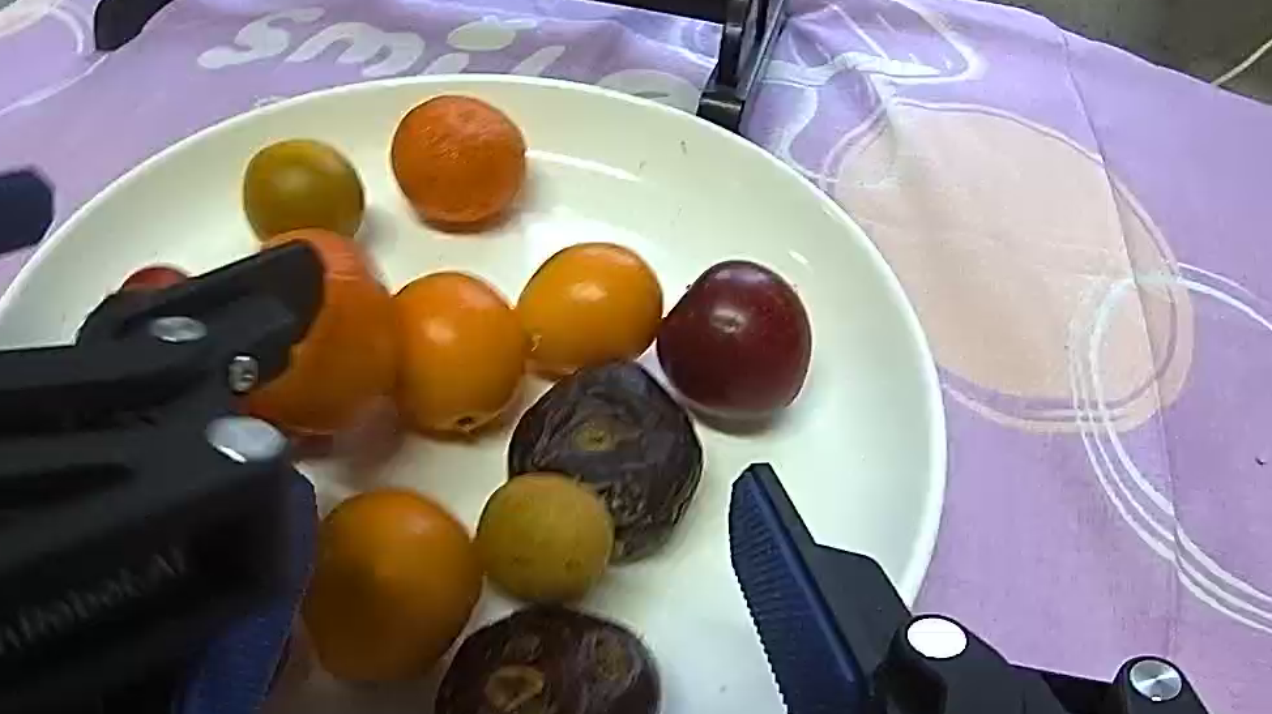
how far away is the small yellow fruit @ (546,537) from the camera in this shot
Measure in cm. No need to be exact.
14 cm
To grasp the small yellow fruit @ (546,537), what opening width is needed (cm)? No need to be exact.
3 cm
